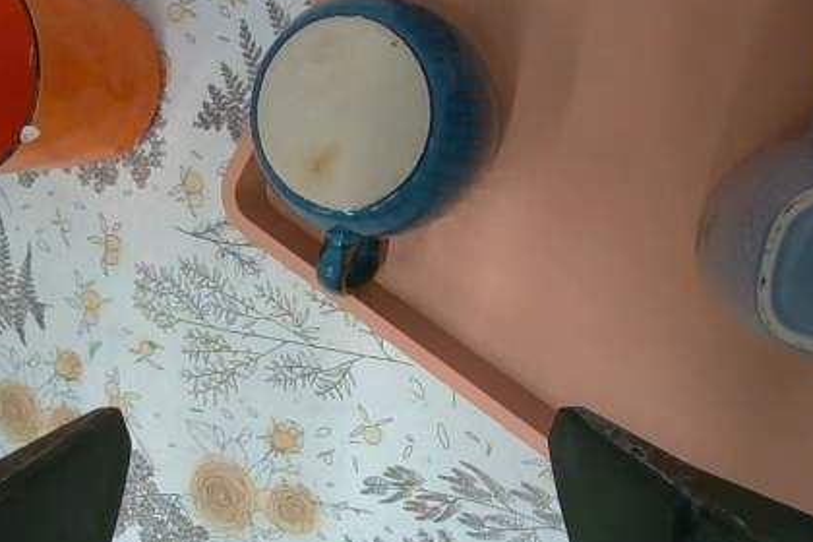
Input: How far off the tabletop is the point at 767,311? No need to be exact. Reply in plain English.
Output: It's 4 in up.
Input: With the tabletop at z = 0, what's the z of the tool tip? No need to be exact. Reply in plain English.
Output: The drop is 8 in.
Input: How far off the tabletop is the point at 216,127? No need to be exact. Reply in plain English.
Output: It's 0 in up.
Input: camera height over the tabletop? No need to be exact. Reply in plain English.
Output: It's 13 in up.
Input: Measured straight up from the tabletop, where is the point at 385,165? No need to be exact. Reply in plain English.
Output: Its height is 3 in.
